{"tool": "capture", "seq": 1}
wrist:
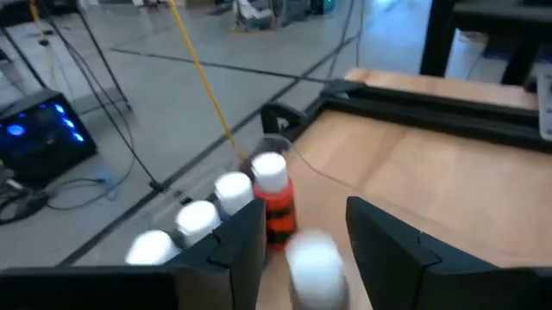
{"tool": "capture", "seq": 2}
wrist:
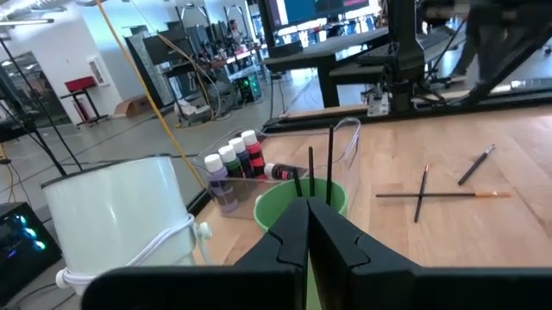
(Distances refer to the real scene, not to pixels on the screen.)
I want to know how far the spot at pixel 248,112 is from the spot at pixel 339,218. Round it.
14 feet
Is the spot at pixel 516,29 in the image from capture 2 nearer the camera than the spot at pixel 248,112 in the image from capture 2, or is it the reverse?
the spot at pixel 516,29 in the image from capture 2
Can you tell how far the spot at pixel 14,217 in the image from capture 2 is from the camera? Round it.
6 feet
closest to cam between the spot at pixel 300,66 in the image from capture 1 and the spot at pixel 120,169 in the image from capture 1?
the spot at pixel 120,169 in the image from capture 1
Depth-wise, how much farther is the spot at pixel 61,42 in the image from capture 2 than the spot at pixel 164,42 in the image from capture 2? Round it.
3 feet
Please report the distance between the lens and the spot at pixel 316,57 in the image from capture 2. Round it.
4 feet
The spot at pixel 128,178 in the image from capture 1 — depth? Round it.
6 feet
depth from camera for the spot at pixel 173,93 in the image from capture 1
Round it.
8 feet
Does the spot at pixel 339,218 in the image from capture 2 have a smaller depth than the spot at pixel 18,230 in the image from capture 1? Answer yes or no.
yes
